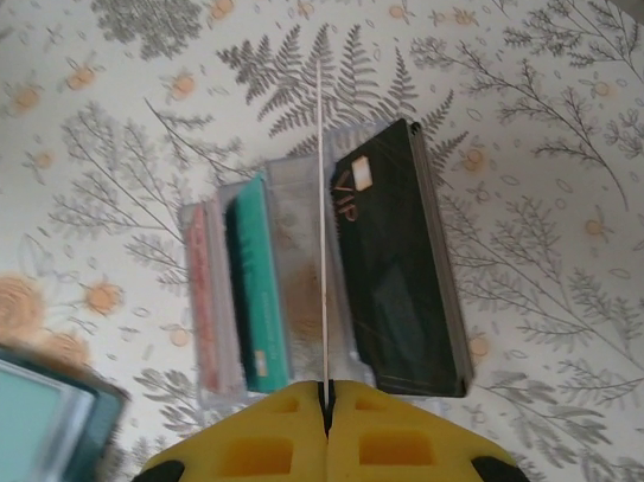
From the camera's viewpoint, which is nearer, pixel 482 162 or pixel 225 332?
pixel 225 332

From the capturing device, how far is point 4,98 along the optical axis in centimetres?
27.4

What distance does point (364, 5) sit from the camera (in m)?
0.289

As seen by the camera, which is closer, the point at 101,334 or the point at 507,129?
the point at 101,334

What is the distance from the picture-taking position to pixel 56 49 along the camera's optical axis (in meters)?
0.280

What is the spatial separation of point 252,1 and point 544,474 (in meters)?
0.320

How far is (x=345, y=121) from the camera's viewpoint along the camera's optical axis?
275 mm

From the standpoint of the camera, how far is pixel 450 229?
0.866 feet

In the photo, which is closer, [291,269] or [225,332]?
[225,332]

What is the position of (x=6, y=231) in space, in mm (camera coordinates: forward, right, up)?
(259, -179, 5)

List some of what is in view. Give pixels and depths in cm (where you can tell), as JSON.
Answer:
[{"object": "thin card", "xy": [323, 219]}, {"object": "black card", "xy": [394, 267], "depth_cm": 15.3}]

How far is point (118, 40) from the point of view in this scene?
28.2 cm

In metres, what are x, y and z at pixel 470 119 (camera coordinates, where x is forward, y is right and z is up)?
(0.277, 0.089, 0.074)

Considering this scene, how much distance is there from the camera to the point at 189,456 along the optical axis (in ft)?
0.212

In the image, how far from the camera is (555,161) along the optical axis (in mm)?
273

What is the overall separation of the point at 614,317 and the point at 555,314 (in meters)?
0.034

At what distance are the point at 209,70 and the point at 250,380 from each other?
0.185 meters

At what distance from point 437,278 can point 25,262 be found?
231 mm
